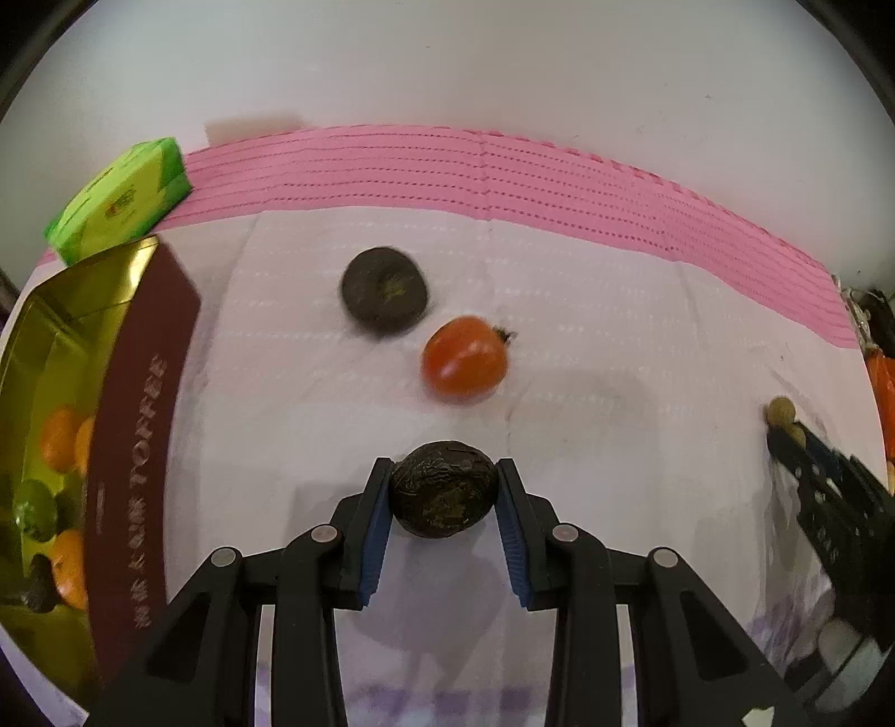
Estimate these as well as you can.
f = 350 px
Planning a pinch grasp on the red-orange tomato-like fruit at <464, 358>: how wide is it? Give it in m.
0.034
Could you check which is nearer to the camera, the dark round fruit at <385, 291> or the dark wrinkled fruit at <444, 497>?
dark wrinkled fruit
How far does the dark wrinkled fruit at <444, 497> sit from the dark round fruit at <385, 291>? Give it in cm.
8.7
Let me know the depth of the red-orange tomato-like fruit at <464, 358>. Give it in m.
0.130
